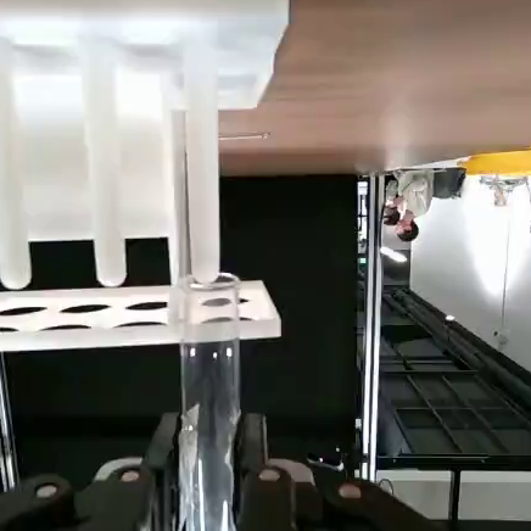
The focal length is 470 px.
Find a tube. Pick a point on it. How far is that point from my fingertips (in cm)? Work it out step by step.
Where the fingertips would meet: at (214, 437), depth ≈ 15.6 cm
Tube: at (208, 307), depth ≈ 13.9 cm
Forward = object depth - fingertip depth = 13.9 - 15.6 = -1.7 cm
Right of the fingertips ≈ -0.1 cm
Down from the fingertips ≈ -4.4 cm
Straight-line distance = sqrt(forward^2 + right^2 + down^2) = sqrt((-1.7)^2 + (-0.1)^2 + (-4.4)^2) = 4.7 cm
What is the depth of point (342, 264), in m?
1.374
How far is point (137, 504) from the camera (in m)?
0.098
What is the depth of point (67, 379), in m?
1.460
